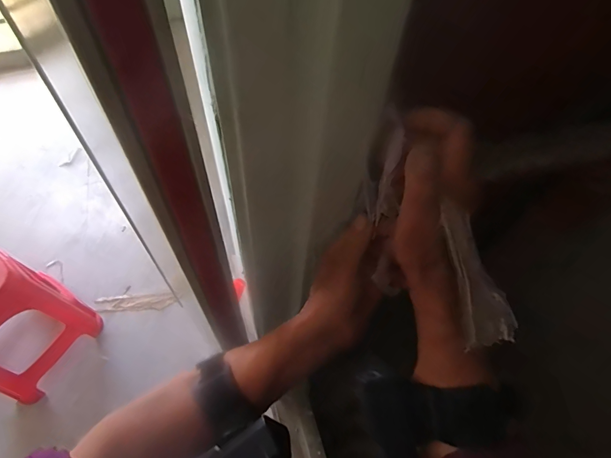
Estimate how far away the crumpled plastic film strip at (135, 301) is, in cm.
138.1
